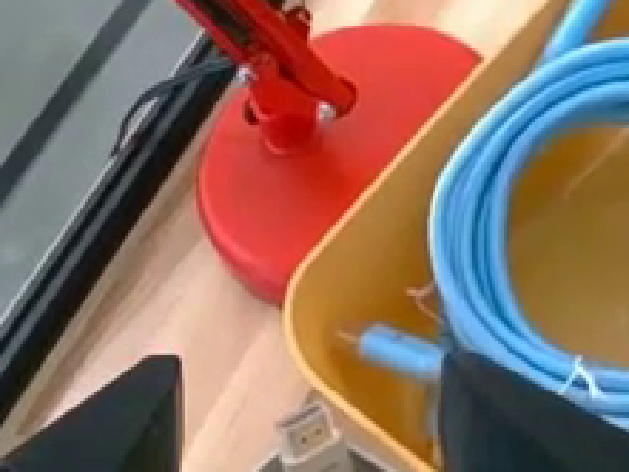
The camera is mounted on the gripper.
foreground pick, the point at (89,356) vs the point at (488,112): The point at (488,112).
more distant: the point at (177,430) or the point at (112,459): The point at (177,430).
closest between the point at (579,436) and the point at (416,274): The point at (579,436).
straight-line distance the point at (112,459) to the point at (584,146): 341 mm.
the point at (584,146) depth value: 387 mm.
